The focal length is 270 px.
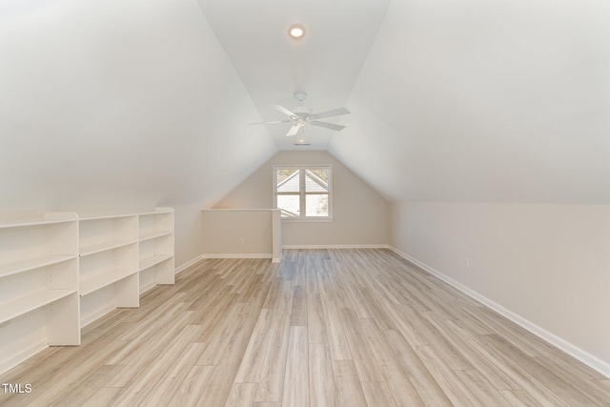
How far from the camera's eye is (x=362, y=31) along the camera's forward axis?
231cm

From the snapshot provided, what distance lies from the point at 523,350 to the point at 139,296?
4154 millimetres

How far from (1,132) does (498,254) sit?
14.3 feet

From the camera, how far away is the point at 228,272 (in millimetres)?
4816

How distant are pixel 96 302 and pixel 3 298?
3.03 ft

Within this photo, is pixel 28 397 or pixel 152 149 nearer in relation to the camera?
pixel 28 397

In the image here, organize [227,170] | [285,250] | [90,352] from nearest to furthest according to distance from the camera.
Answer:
1. [90,352]
2. [227,170]
3. [285,250]

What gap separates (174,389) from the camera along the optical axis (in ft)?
5.90

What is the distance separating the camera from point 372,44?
248cm

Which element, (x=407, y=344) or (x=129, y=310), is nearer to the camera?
(x=407, y=344)

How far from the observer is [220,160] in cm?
455

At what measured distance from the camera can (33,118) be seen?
164cm

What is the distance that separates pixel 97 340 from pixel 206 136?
2.47m

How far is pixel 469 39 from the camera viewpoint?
1749mm

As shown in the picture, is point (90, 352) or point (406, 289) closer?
point (90, 352)

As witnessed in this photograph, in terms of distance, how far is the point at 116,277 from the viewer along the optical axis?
2.94 metres

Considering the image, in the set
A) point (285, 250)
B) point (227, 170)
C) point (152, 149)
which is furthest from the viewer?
point (285, 250)

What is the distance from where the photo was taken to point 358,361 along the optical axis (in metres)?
2.10

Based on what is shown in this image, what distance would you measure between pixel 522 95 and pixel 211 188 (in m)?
4.98

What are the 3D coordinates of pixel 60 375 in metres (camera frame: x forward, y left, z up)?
(1.95, 1.78, -1.25)

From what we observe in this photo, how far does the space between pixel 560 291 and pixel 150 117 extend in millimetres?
3923

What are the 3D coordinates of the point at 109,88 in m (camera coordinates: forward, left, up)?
(1.88, 1.38, 0.81)

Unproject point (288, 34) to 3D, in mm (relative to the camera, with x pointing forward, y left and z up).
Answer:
(2312, 144, 1460)
